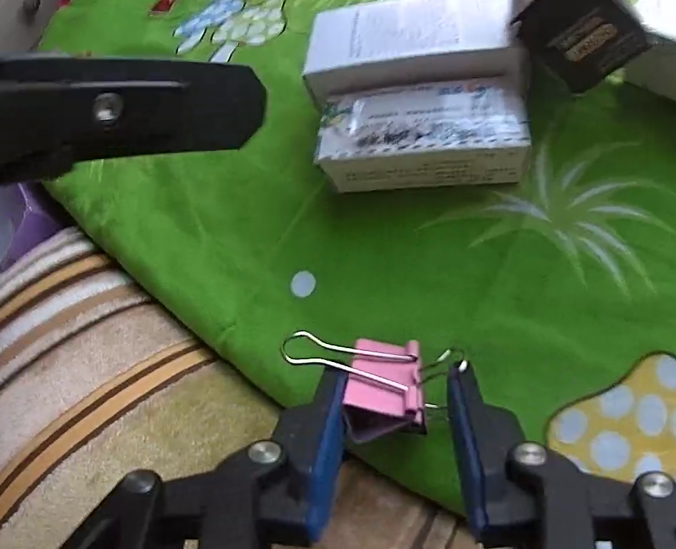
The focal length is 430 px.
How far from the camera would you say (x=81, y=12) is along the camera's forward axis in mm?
290

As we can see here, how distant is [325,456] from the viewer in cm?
8.5

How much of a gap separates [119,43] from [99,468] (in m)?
0.314

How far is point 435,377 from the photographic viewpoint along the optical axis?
0.437ft

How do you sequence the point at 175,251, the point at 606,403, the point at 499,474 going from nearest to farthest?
1. the point at 499,474
2. the point at 606,403
3. the point at 175,251

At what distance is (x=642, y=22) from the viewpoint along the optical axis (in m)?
0.094

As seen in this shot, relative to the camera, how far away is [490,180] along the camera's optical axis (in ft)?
0.476

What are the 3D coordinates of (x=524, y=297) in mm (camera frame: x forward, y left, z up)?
(132, -62, -8)

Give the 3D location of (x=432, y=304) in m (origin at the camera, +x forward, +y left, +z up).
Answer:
(0.142, -0.032, -0.010)

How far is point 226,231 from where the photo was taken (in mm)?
178

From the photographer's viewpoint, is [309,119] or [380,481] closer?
[380,481]

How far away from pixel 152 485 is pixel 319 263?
0.104 metres

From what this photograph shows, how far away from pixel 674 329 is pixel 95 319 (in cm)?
22.5

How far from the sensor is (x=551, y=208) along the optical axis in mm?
139

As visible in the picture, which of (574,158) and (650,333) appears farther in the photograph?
(574,158)

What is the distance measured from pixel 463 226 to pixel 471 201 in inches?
0.43

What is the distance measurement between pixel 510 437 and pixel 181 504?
7.1 cm

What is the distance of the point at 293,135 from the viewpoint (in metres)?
0.185

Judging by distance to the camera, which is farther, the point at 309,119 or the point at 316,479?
the point at 309,119

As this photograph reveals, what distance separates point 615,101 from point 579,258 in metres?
0.078

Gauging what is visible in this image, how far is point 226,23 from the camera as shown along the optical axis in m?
0.240

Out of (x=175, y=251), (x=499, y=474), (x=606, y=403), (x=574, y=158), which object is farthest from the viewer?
(x=175, y=251)

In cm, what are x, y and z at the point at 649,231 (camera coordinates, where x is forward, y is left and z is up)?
(12.4, -11.1, 1.5)
